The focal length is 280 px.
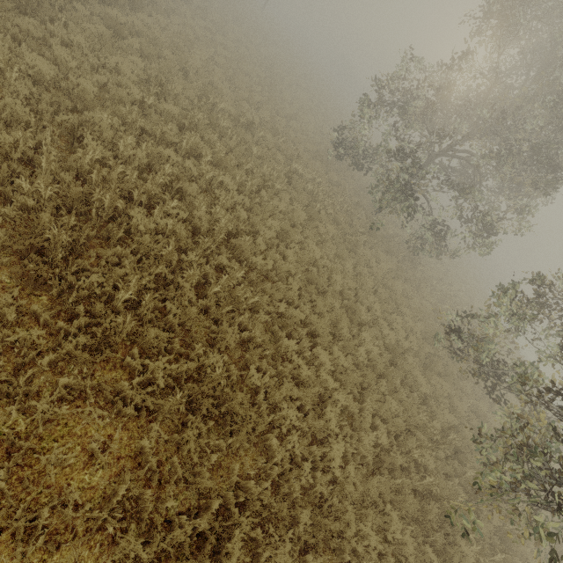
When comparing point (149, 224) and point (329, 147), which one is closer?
point (149, 224)

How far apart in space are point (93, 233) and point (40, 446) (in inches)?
143

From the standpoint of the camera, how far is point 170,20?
14508 mm

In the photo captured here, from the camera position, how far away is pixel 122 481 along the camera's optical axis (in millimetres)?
4000

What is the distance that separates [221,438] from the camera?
5.20 meters

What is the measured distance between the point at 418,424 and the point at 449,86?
16338mm

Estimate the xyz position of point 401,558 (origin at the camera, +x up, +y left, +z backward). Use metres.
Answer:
(-5.83, -2.53, -5.93)

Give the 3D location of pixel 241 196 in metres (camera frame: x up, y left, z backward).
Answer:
(2.82, 1.33, -9.34)

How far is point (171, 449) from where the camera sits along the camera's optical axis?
461 centimetres

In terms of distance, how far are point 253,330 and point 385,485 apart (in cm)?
504

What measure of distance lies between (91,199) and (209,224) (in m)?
2.77

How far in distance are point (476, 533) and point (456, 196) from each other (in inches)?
531

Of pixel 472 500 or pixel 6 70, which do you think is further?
pixel 472 500

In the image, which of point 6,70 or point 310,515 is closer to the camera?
point 310,515

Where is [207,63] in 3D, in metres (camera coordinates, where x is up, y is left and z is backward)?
(11.37, 3.88, -14.70)

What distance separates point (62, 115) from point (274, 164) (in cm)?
803

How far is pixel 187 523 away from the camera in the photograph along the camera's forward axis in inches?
154

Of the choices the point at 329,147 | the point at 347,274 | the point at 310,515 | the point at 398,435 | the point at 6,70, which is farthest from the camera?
the point at 329,147

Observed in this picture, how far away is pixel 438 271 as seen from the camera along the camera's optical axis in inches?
823

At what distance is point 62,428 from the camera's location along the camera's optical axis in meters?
3.93

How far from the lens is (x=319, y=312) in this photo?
8.97 m

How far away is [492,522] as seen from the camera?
8.48 m

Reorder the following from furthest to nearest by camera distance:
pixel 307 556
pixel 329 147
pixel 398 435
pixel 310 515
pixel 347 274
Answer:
1. pixel 329 147
2. pixel 347 274
3. pixel 398 435
4. pixel 310 515
5. pixel 307 556
